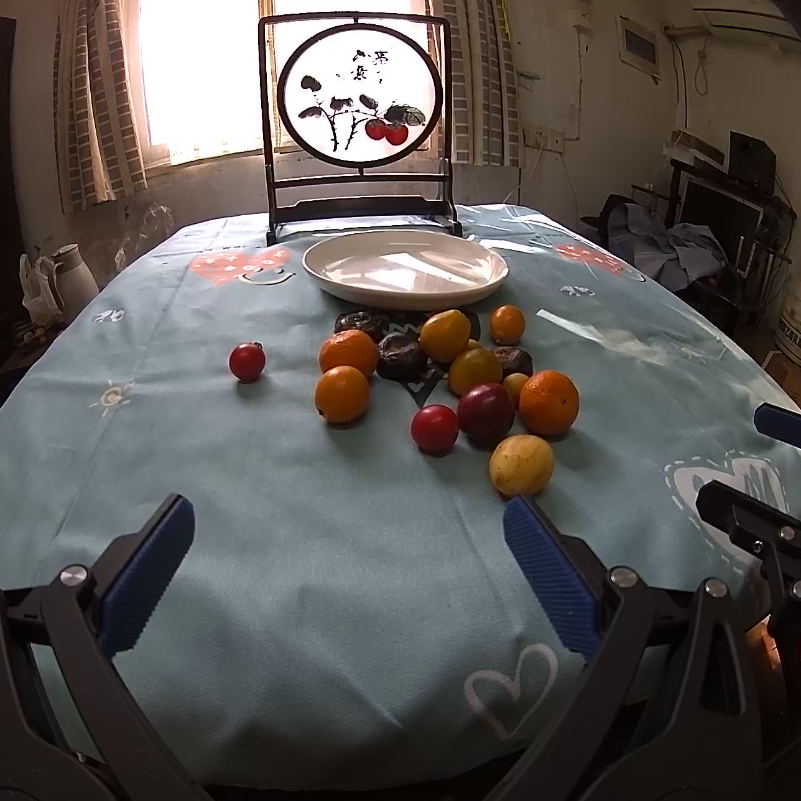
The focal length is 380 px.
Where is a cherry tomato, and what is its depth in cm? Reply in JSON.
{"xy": [435, 423], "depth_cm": 23.2}
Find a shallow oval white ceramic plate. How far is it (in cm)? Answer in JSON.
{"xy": [393, 268], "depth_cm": 49.1}
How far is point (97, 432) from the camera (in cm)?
25.9
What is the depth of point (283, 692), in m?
0.12
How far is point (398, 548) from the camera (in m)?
0.18
